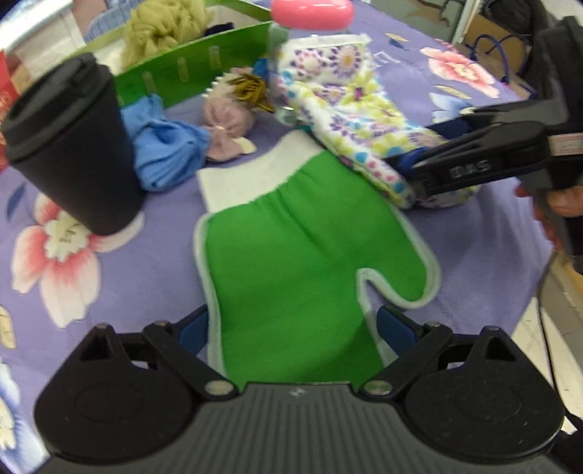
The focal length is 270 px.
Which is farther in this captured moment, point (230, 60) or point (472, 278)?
point (230, 60)

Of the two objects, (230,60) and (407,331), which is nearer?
(407,331)

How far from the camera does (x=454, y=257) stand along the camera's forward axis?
0.569 feet

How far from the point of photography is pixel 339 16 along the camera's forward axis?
0.467 ft

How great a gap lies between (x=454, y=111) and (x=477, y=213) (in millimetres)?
161

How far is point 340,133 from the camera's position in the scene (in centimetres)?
17.3

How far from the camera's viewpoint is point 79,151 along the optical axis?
10.4cm

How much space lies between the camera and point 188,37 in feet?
0.718

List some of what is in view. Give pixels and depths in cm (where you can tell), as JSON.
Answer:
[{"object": "black cup", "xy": [69, 145]}, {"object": "green box", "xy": [190, 73], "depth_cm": 22.3}, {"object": "green mitt", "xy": [302, 255], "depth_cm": 16.1}, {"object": "purple flowered cloth", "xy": [473, 263], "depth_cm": 17.2}, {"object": "pink-lidded jar", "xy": [312, 13], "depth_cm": 13.8}]

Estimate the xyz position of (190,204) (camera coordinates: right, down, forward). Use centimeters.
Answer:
(-8.1, -2.9, 18.9)

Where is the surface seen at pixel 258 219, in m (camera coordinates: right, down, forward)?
(-0.025, -0.014, 0.167)

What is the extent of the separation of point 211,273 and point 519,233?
25.8 cm

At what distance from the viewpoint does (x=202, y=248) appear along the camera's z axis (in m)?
0.158

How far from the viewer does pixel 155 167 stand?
16.8cm

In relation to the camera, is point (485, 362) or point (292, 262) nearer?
point (485, 362)

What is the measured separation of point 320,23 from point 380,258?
171 millimetres

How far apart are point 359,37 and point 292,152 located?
0.119 meters

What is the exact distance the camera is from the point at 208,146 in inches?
7.50
